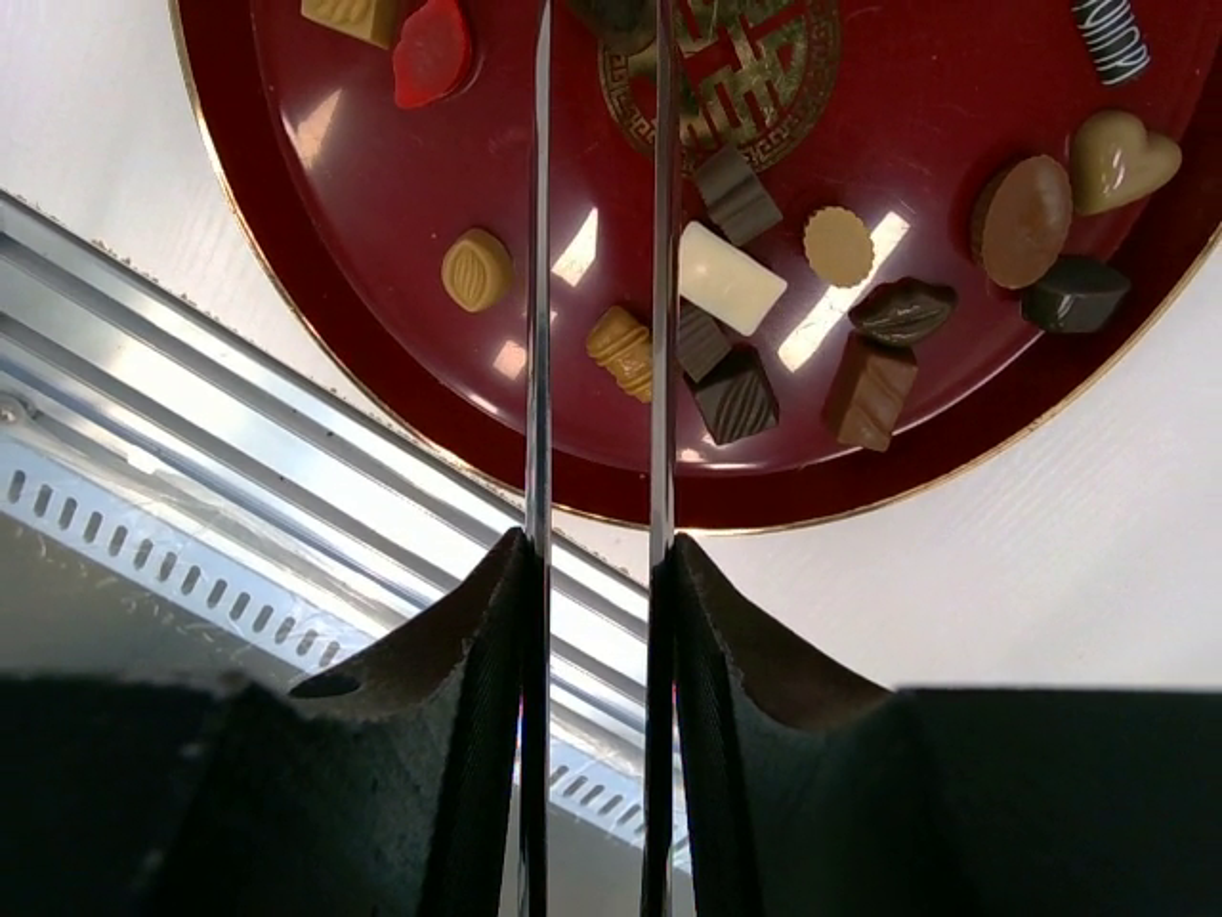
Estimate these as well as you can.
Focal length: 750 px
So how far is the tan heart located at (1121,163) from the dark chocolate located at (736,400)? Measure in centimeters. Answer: 13.0 cm
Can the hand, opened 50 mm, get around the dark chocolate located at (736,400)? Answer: yep
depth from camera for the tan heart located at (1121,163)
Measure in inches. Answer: 8.4 in
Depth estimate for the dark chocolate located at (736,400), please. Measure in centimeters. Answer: 24.9 cm
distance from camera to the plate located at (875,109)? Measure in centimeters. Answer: 22.1 cm
